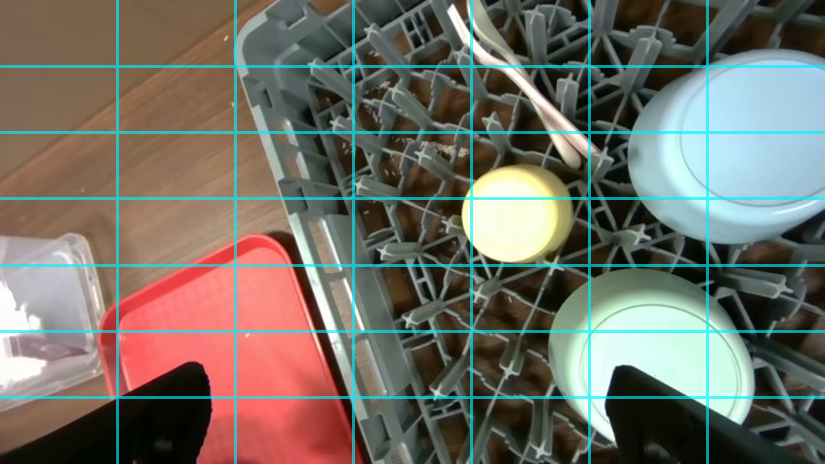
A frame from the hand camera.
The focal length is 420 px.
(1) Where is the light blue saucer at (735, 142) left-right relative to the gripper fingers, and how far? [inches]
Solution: 7.2 inches to the right
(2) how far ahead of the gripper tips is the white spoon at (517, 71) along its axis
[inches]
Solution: 9.6 inches
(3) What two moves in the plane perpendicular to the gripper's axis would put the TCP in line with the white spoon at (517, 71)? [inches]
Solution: 3.0 inches to the right, 2.0 inches up
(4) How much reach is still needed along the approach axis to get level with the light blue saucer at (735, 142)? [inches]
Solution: 6.4 inches
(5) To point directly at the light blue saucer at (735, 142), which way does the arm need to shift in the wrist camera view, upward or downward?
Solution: Up
